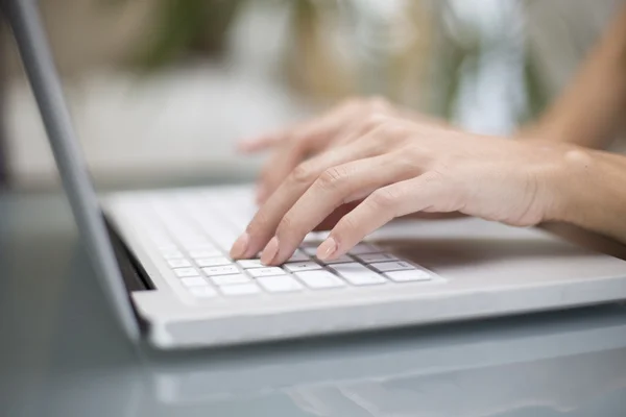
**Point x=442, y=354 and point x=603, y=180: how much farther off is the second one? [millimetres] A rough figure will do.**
76 mm

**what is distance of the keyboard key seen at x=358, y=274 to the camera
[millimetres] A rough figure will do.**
495 mm

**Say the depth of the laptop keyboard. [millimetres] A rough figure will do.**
493 mm

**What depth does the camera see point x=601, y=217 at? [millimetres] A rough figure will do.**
545 mm

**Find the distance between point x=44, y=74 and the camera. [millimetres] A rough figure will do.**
446 mm

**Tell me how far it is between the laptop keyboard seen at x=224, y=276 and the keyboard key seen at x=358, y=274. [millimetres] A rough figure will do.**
59 mm

